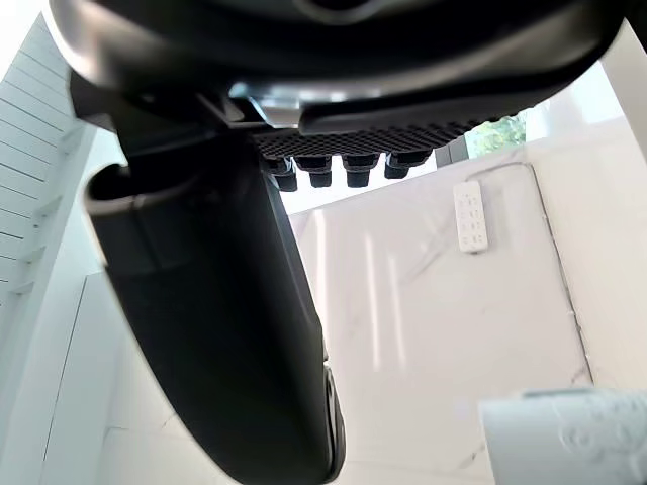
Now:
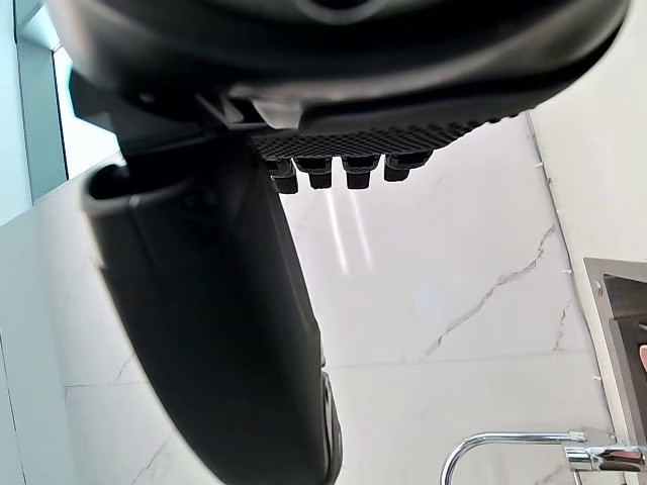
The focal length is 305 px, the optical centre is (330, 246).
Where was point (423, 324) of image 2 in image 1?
[457, 437]
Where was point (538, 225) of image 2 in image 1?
[566, 363]
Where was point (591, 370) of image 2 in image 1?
out of view
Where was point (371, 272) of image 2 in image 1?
[413, 376]
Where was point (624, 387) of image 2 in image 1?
out of view
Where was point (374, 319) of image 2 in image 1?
[411, 422]
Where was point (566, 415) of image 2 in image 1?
out of view
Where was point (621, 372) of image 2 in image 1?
out of view
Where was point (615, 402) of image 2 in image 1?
out of view
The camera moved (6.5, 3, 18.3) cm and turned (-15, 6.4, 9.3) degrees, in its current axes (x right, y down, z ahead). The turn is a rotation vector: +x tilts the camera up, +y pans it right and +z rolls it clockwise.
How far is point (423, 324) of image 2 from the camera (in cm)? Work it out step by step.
In image 1: (457, 437)
Lens distortion: small
With the camera's turn undone = (457, 437) rotated by (15, -6.4, -9.3) degrees = (427, 318)
Disparity in y = 318 - 324 = -6 px, too small to triangulate
Estimated depth ≈ 67.9 cm
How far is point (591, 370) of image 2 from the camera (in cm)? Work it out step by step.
In image 1: out of view, so can't triangulate
Estimated depth ≈ 56.2 cm
